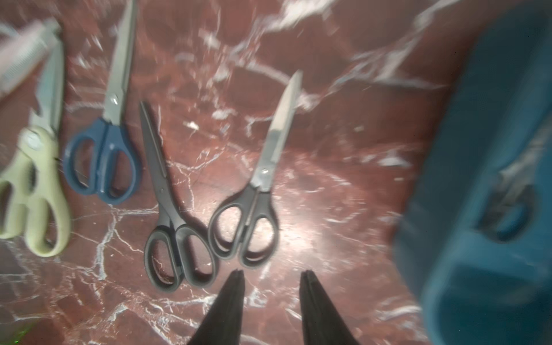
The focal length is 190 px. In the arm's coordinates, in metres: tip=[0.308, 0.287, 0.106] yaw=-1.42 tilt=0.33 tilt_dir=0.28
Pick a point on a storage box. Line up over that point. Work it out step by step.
Storage box: at (478, 149)
Where the gripper would land: (277, 212)
Offset right in the picture ≈ 0.114 m
Offset up in the picture ≈ 0.061 m
Picture right, in the arm's axes = (cos(yaw), sin(yaw)) = (cos(-1.42), sin(-1.42)) = (0.150, -0.989)
Picture up, in the arm's axes = (-sin(yaw), cos(yaw)) = (0.989, 0.150)
Move = offset right * picture right + offset up * picture up = 0.114 * (0.150, -0.989) + 0.061 * (0.989, 0.150) = (0.077, -0.104) m
Goal = tip + move = (0.308, 0.287) + (0.077, -0.104) = (0.385, 0.183) m
Distance to move = sqrt(0.077^2 + (-0.104)^2) = 0.129 m
Lined up already (within 0.02 m)? 0.129 >= 0.02, so no
